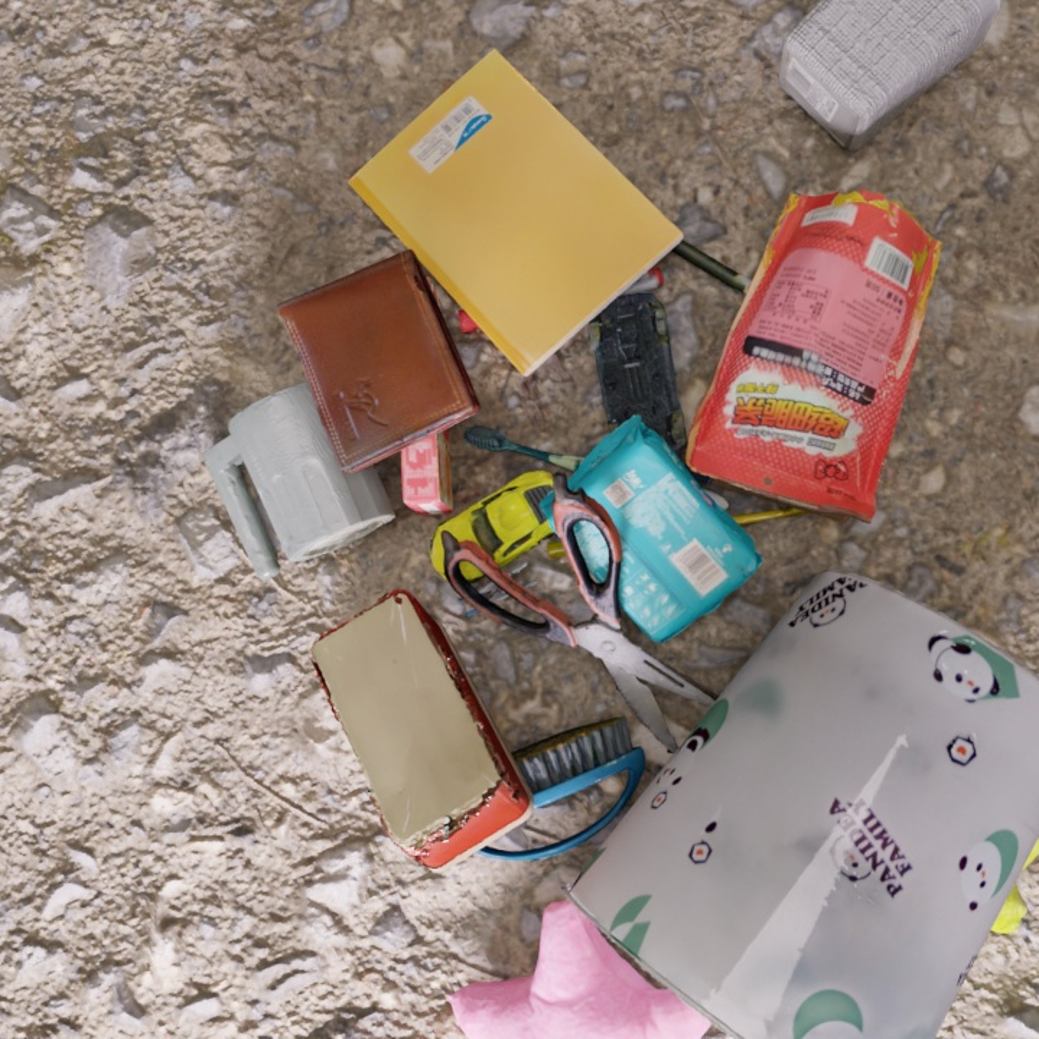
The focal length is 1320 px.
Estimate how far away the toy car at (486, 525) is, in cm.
91.3
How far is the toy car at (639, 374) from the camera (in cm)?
90.8
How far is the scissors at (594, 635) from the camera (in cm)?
86.8
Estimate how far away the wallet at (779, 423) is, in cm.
88.9
